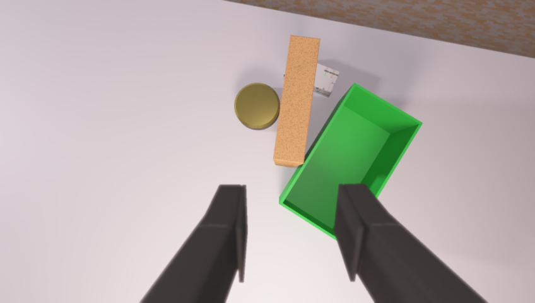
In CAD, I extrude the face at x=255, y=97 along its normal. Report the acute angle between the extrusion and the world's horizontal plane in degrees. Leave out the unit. 90
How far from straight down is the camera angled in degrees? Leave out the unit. 5
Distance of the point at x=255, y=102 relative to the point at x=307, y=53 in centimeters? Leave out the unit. 23.2
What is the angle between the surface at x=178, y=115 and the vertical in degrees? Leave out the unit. 90
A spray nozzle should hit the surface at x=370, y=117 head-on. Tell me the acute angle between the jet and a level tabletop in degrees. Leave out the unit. 1
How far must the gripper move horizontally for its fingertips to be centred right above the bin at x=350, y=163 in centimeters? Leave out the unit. 10.6
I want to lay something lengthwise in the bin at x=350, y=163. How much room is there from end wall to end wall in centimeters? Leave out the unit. 20.9
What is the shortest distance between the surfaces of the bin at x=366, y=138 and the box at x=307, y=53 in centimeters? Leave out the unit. 0.8
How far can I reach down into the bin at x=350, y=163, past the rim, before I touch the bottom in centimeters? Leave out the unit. 11.4
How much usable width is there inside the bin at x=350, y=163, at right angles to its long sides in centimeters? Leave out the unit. 11.0
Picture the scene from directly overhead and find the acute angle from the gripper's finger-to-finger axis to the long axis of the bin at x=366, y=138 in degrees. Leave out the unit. 57
